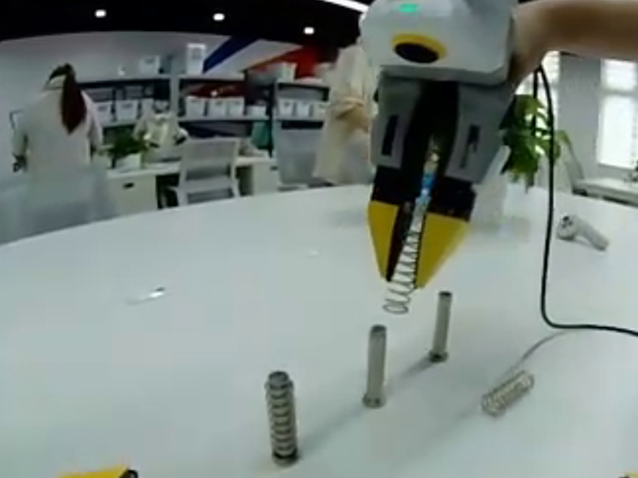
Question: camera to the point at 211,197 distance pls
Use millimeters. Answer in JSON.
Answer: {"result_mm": 3182}

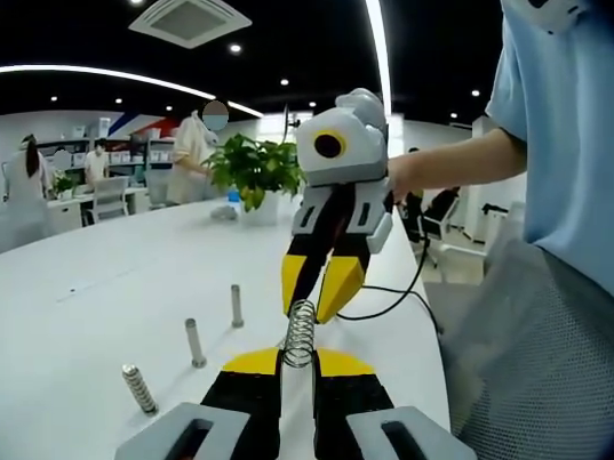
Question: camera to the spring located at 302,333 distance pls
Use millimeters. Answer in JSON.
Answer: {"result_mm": 126}

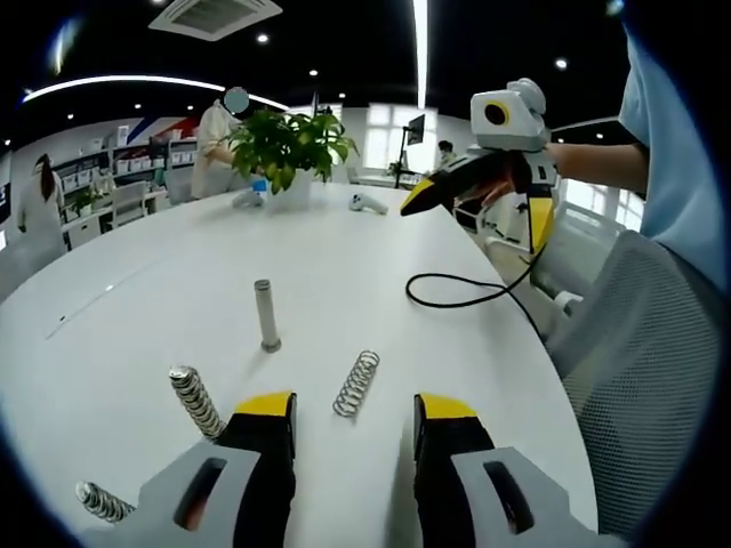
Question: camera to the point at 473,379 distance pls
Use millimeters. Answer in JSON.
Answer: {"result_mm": 164}

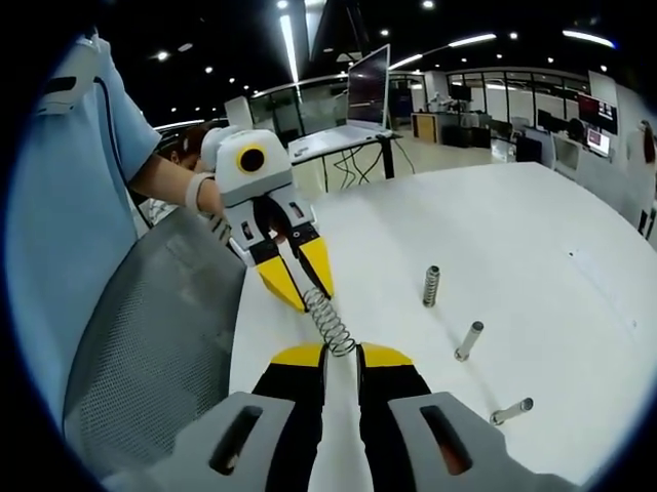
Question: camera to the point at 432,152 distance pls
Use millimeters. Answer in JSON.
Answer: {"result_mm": 3542}

